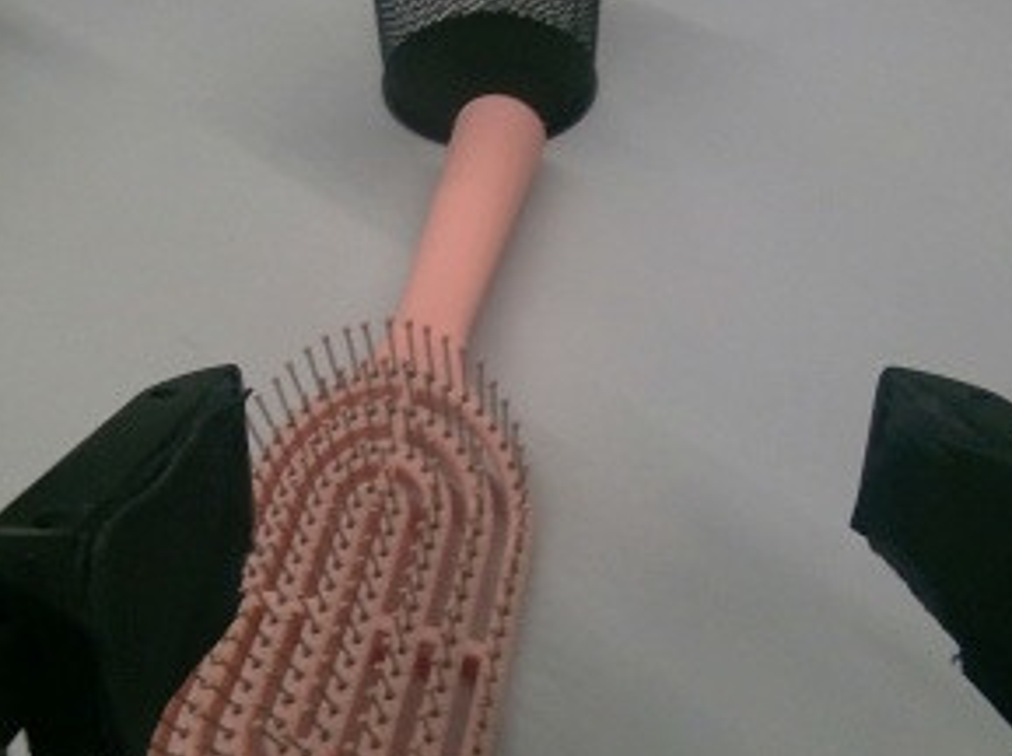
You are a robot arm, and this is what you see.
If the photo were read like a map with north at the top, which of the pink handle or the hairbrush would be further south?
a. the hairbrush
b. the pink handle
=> a
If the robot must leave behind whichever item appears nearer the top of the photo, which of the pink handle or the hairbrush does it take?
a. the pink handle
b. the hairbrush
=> b
